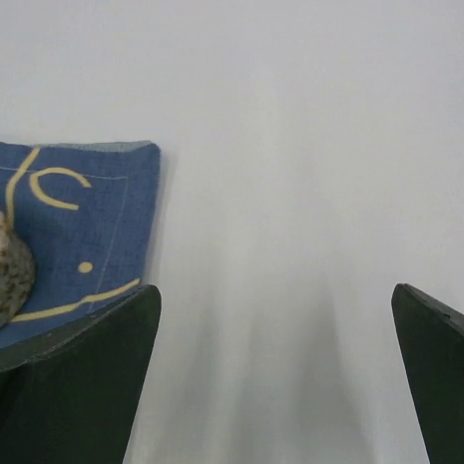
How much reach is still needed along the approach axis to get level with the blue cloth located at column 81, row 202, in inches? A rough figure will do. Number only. 3
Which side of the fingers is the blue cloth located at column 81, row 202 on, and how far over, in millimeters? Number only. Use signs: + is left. 116
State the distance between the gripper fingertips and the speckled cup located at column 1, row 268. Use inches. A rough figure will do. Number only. 5
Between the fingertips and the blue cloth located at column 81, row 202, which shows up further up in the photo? the blue cloth located at column 81, row 202
